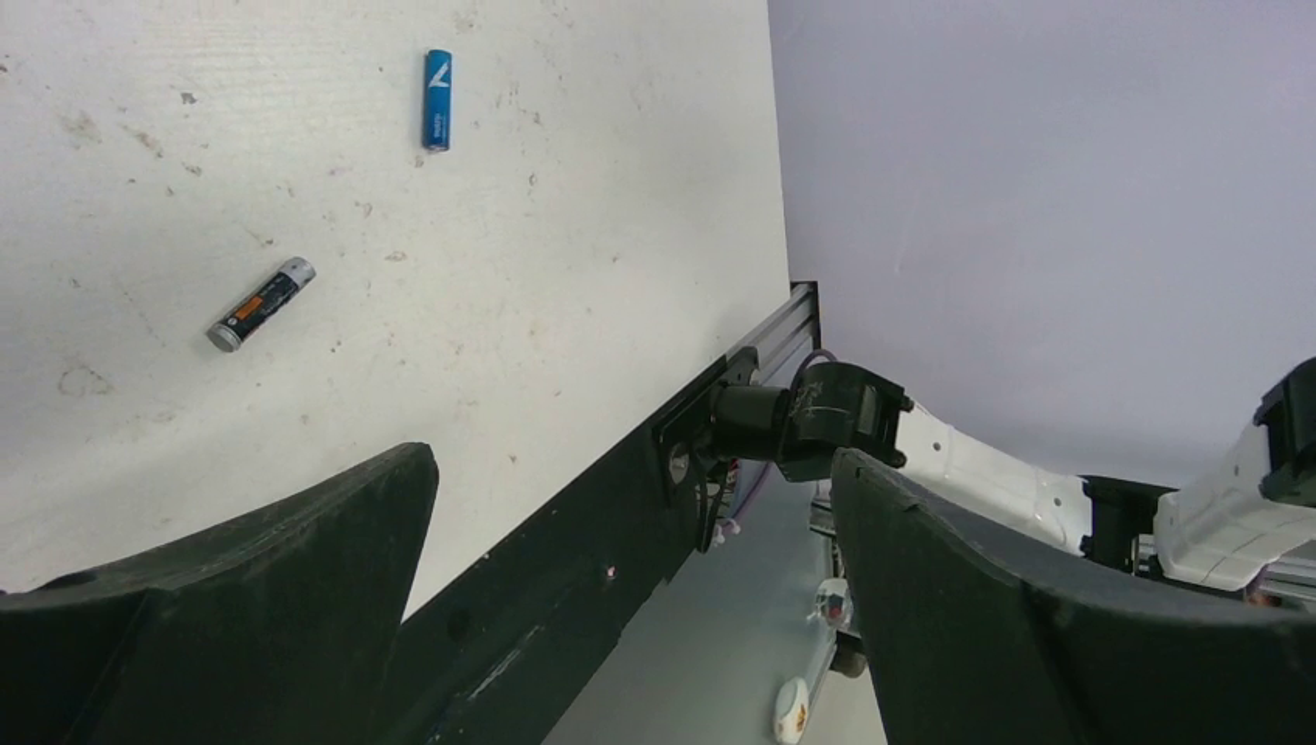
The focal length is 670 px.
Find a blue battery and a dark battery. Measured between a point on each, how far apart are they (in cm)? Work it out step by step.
Blue battery: at (436, 131), depth ~ 29.8 cm
Dark battery: at (294, 275), depth ~ 24.1 cm
Gap in the image plane ~ 8.0 cm
Depth gap = 29.8 - 24.1 = 5.7 cm
Distance = sqrt(gap in the image plane**2 + depth gap**2) = sqrt(8.0**2 + 5.7**2) = 9.8 cm
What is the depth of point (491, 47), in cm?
33.2
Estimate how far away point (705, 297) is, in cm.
56.0
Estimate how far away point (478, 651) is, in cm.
34.5
